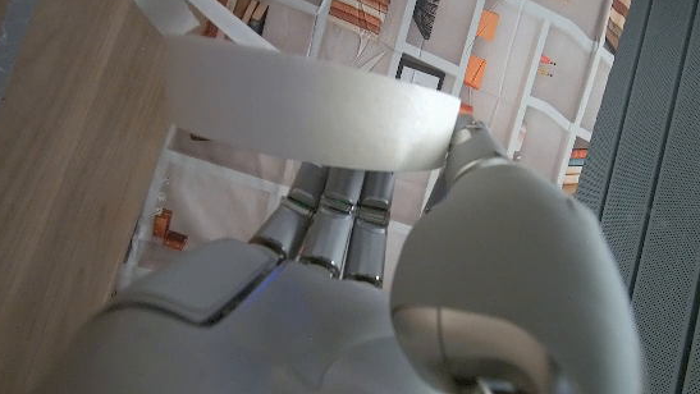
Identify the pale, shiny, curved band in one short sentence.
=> It is a roll of tape.
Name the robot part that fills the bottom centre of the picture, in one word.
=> Hand
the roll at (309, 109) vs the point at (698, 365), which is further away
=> The point at (698, 365) is the farther one.
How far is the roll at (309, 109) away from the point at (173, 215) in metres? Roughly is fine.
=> It's about 0.54 m.
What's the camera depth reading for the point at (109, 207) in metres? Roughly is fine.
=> I'd say 0.45 m.
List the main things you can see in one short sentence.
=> A grey robot hand, a roll of white tape, a sheet printed with shelves and books, a wooden surface and a dark perforated panel are in view.
